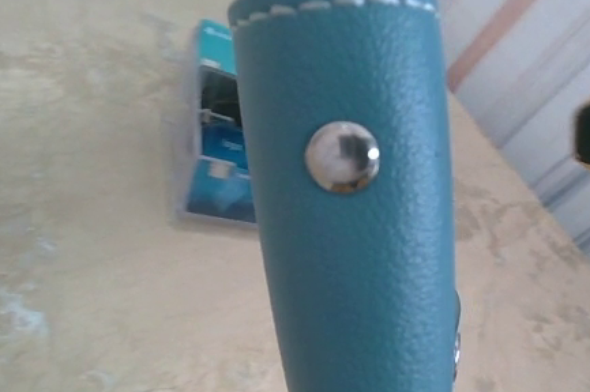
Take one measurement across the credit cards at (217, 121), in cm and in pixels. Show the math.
Physical size ≈ 12.9 cm
Opposite edges: (217, 23), (217, 219)
Size in the image = 219 - 23 = 196 px
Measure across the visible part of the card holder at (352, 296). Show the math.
Physical size ≈ 1.9 cm
Opposite edges: (270, 299), (455, 273)
Size in the image = √((455 - 270)² + (299 - 273)²) = 187 px
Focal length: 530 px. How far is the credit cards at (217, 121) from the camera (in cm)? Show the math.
Distance from the camera = focal length · physical size / size in the image = 530 · 12.9 / 196 = 34.9 cm
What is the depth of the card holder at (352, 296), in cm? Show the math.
Distance from the camera = focal length · physical size / size in the image = 530 · 1.9 / 187 = 5.4 cm
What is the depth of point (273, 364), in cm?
31.4
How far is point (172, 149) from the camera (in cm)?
35.9
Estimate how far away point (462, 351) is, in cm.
42.1
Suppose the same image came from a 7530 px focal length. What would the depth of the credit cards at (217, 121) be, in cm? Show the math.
Distance from the camera = focal length · physical size / size in the image = 7530 · 12.9 / 196 = 495.6 cm
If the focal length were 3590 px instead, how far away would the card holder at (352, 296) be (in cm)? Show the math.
Distance from the camera = focal length · physical size / size in the image = 3590 · 1.9 / 187 = 36.5 cm
